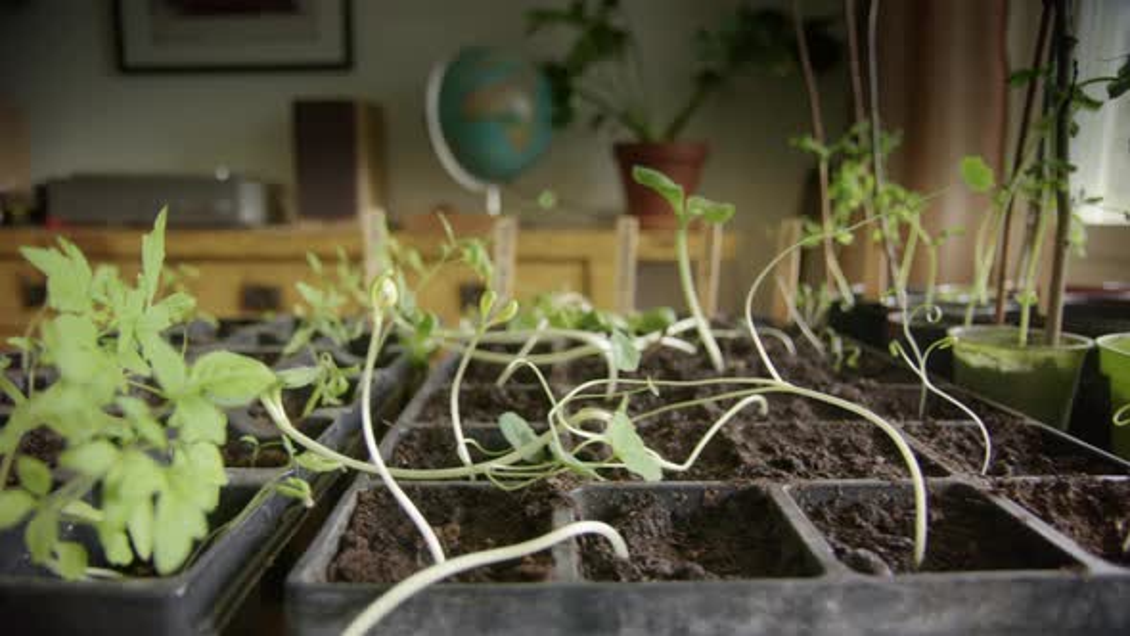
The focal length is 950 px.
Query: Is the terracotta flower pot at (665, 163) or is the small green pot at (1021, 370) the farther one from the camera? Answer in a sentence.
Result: As for the terracotta flower pot at (665, 163) and the small green pot at (1021, 370), the farther away is the terracotta flower pot.
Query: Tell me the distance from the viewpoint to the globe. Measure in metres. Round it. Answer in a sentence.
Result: The range from the camera to the globe is 1.7 metres.
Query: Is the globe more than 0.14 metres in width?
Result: Yes
